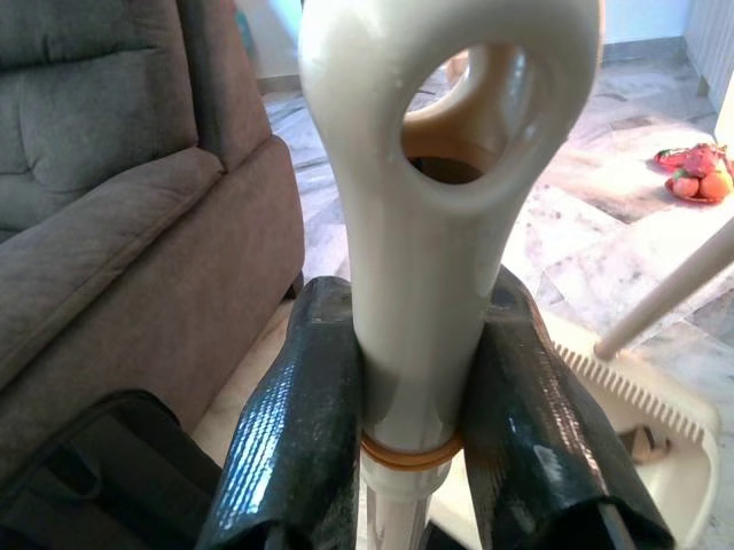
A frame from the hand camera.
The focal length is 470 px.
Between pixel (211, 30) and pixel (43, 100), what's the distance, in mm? 330 millimeters
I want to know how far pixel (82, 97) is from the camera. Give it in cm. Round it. 82 centimeters
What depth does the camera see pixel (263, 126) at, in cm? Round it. 103 centimeters
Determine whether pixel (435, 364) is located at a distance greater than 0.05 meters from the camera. Yes
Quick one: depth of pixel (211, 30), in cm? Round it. 88 centimeters
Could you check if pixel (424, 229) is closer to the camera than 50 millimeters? No
